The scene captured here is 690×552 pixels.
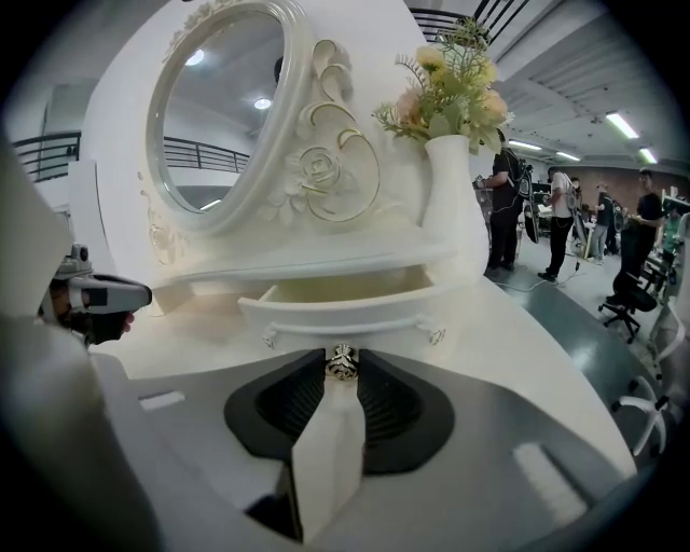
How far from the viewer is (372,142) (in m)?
0.192

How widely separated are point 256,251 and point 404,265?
0.272 meters

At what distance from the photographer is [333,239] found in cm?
22.2

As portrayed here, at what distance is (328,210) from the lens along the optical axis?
0.234 meters

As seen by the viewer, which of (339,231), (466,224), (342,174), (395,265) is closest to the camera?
(395,265)

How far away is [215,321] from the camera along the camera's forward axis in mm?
244

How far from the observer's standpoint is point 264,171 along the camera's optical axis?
21.5 cm

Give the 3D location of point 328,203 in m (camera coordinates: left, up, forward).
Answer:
(0.021, 0.101, 0.227)

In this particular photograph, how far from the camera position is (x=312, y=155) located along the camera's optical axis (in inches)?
7.85

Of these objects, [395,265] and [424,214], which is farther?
[424,214]

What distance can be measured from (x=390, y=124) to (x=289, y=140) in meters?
0.149

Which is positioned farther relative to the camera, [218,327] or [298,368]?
[218,327]

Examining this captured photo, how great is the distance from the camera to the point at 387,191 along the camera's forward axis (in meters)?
0.217

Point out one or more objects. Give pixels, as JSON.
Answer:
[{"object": "metal knob", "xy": [341, 359]}, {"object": "drawer", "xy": [346, 293]}]

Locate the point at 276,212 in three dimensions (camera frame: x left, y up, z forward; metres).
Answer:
(0.110, 0.098, 0.252)

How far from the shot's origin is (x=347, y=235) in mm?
237

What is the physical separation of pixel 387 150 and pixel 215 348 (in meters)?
0.375

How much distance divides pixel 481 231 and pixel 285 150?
295 mm
